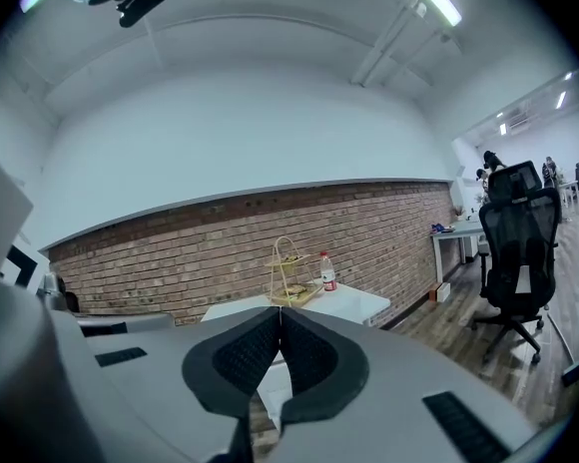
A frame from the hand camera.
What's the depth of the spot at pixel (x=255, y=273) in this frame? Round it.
0.97 meters
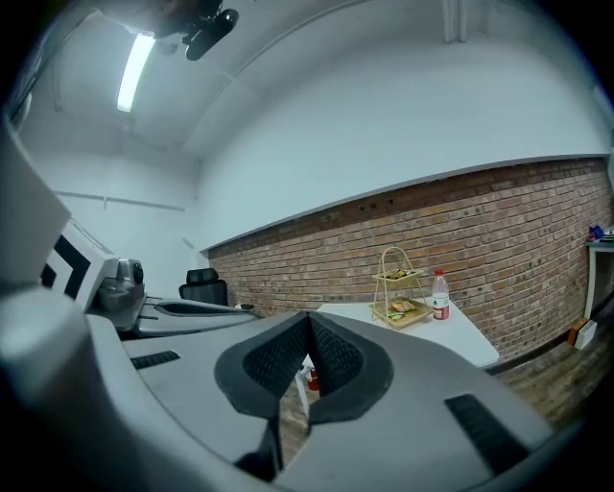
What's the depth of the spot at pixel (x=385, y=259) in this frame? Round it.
0.85 meters
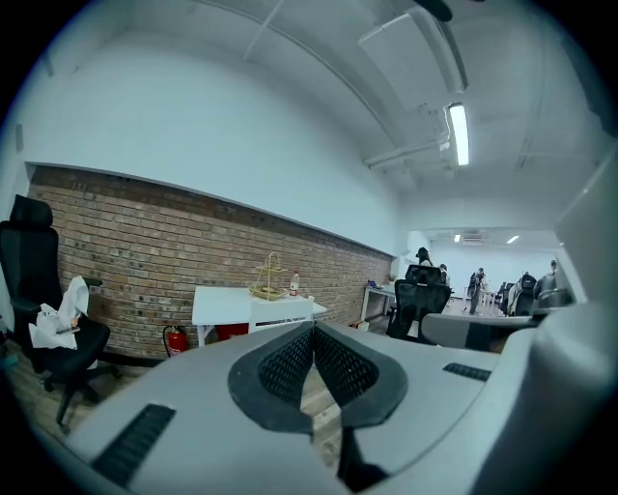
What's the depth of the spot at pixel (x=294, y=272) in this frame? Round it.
1.11 meters
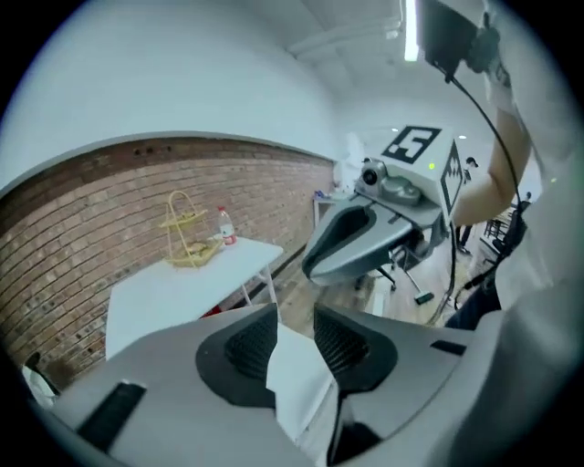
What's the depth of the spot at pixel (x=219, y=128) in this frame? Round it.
0.68 meters
